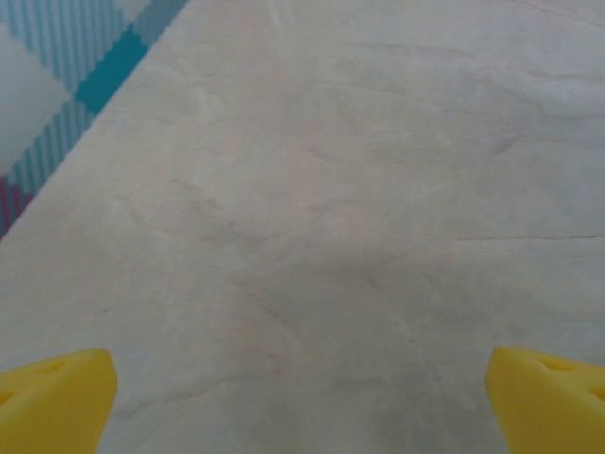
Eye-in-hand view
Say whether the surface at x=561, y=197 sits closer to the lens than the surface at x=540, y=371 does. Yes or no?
No.
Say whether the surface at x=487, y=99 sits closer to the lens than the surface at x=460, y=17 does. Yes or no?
Yes.
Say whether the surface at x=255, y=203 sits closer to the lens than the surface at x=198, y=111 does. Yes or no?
Yes.
